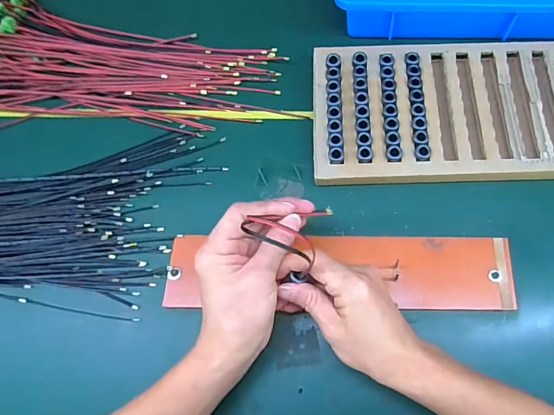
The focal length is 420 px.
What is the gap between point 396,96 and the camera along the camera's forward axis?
0.451 meters

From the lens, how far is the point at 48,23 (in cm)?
58.0

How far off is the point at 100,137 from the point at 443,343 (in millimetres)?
437

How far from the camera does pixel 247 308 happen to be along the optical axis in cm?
35.5

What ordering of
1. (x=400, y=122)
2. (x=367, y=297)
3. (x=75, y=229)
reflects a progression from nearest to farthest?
(x=367, y=297), (x=400, y=122), (x=75, y=229)

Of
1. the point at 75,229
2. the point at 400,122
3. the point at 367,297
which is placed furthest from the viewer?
the point at 75,229

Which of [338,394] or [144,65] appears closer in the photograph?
[338,394]

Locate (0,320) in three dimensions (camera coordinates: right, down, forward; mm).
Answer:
(-291, 119, 542)

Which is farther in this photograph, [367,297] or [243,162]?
[243,162]

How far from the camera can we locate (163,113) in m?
0.522

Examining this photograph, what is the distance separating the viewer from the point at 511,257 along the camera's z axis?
0.396 metres

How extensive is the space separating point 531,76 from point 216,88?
380mm

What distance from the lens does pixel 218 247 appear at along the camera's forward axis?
0.365 m

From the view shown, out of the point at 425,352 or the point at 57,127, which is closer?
the point at 425,352

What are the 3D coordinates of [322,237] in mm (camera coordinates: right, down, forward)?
(51, 30, 441)

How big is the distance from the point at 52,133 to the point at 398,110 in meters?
0.398

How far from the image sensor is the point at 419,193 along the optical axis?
43.2cm

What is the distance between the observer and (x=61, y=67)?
562mm

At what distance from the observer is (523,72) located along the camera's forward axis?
17.26 inches

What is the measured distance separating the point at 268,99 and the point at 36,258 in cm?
29.1

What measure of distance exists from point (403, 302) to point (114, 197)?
0.327m

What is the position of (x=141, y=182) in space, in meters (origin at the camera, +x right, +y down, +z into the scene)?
(-0.141, -0.031, 0.497)

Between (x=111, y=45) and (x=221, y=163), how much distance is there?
0.724ft
